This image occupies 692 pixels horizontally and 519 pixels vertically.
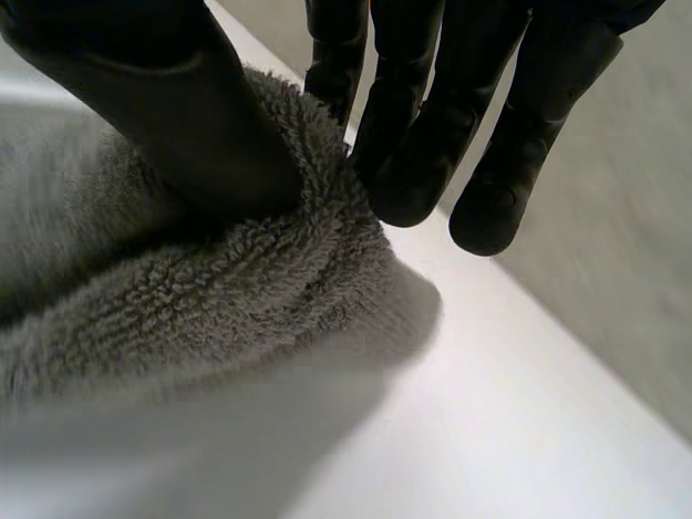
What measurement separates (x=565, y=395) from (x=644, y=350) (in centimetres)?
16.4

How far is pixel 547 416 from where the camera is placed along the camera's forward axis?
43.5cm

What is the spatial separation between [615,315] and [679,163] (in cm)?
20.0

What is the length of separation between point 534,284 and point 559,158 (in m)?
0.175

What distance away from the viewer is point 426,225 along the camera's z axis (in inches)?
23.60

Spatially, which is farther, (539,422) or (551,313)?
(551,313)

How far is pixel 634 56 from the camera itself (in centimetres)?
50.6

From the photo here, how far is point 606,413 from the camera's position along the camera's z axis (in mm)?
505

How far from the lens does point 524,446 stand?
15.32 inches

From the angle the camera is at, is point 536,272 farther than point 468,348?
Yes

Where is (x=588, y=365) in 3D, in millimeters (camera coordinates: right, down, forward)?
(314, 138, 563)

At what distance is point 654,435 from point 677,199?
28.5 cm

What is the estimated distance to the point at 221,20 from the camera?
0.780 m

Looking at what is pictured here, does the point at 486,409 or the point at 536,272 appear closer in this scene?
the point at 486,409

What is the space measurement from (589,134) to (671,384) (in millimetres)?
332

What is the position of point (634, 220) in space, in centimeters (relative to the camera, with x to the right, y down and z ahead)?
(35.7, -4.8, 53.6)

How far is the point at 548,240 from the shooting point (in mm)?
596

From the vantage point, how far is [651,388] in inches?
22.05

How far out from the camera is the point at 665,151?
506 mm

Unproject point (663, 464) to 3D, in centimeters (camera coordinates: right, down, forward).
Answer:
(36.1, 23.3, 49.5)

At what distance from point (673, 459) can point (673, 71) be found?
449 mm
